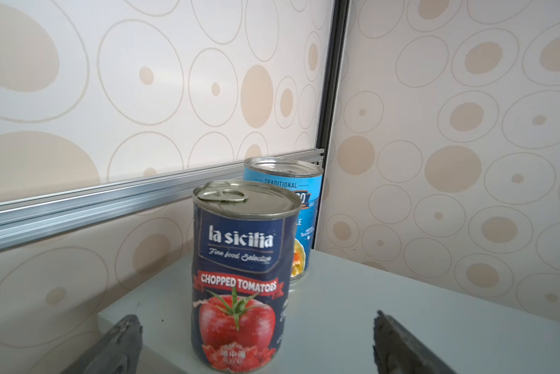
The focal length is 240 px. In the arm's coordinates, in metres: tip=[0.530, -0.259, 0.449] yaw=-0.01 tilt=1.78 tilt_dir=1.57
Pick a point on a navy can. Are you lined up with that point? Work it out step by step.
Navy can: at (238, 274)
Where the gripper would land if lowered straight down: below the image
Offset right in the image ≈ -0.009 m
Offset up in the image ≈ 0.048 m
Image right, in the arm's axes = (cos(yaw), sin(yaw)) = (cos(-0.01), sin(-0.01)) = (1.000, -0.010)
Image up, in the arm's axes = (-sin(yaw), cos(yaw)) = (0.010, 1.000)
Move = offset right × image right + offset up × image up = -0.009 × (1.000, -0.010) + 0.048 × (0.010, 1.000) = (-0.009, 0.048) m
Target = tip + move = (0.530, -0.259) + (-0.009, 0.048) = (0.521, -0.211) m
Length of the move = √((-0.009)² + 0.048²) = 0.049 m
Lined up (within 0.02 m)? 0.049 ≥ 0.02, so no
